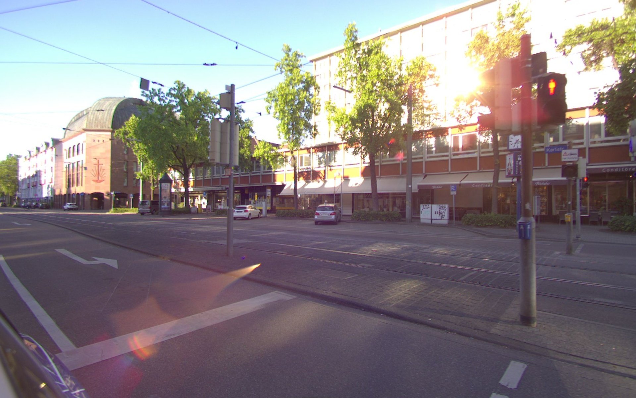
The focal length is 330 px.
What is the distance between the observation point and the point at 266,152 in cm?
3330

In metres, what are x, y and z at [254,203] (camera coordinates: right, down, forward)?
(-8.58, 0.86, 48.76)

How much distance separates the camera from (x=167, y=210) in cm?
4177

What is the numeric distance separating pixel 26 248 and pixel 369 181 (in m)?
27.1

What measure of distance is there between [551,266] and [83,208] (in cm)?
7926

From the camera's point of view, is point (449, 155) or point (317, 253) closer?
point (317, 253)

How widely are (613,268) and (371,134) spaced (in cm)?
1845

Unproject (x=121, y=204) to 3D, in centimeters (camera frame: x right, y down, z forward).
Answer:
(-4418, 154, 7599)

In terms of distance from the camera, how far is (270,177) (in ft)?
141

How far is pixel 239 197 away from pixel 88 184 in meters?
36.7

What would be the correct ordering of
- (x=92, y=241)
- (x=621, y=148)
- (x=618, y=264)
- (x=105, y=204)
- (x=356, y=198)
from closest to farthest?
(x=618, y=264), (x=92, y=241), (x=621, y=148), (x=356, y=198), (x=105, y=204)

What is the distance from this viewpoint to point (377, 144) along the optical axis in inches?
978

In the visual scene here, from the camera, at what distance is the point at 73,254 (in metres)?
9.92

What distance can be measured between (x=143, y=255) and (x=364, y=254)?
6269mm

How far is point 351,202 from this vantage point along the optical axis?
37.0m

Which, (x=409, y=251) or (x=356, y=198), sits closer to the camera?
(x=409, y=251)

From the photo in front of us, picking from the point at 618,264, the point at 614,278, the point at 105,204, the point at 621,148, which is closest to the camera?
the point at 614,278

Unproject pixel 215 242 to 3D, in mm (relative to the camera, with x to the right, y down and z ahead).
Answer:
(-3748, 1663, 12733)

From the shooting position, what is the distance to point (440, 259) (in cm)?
864

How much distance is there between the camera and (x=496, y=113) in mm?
3878

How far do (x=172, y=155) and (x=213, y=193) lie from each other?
8076 millimetres

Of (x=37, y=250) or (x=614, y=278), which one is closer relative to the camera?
(x=614, y=278)

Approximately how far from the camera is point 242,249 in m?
10.6
